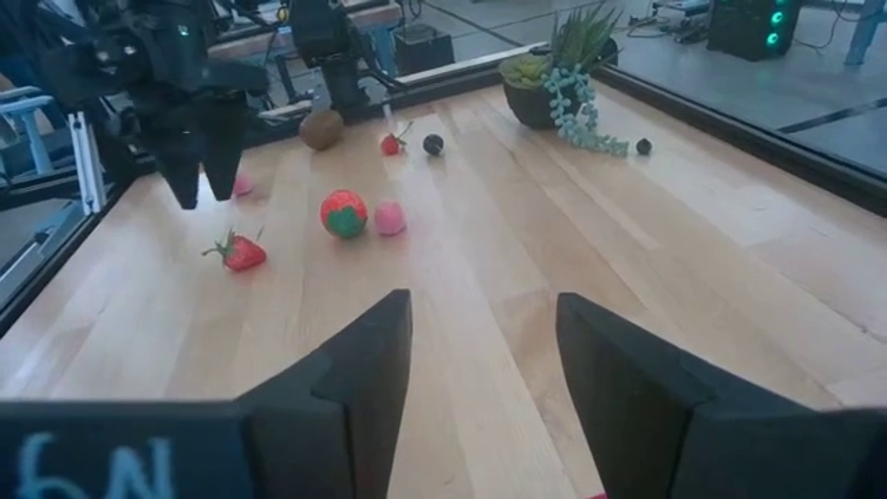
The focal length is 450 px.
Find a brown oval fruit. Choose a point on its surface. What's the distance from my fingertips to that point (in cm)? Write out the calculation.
Where the fingertips would meet: pixel (485, 324), depth ≈ 10.9 cm
Brown oval fruit: pixel (322, 126), depth ≈ 60.8 cm
Forward = object depth - fingertip depth = 60.8 - 10.9 = 49.9 cm
Right of the fingertips ≈ -17.2 cm
Down from the fingertips ≈ -18.1 cm
Distance = √(forward² + right² + down²) = √(49.9² + (-17.2)² + (-18.1)²) = 55.8 cm
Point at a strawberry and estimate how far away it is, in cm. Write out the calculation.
Pixel: (241, 254)
Edge pixels: (227, 268), (244, 237)
Size in pixels = √((244 - 227)² + (268 - 237)²) = 35 px
Actual size ≈ 3.1 cm
Distance from the camera = focal length · actual size / size in pixels = 450 · 3.1 / 35 = 39.9 cm
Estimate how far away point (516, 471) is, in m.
0.216
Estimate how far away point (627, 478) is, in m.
0.077
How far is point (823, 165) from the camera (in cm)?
35.6
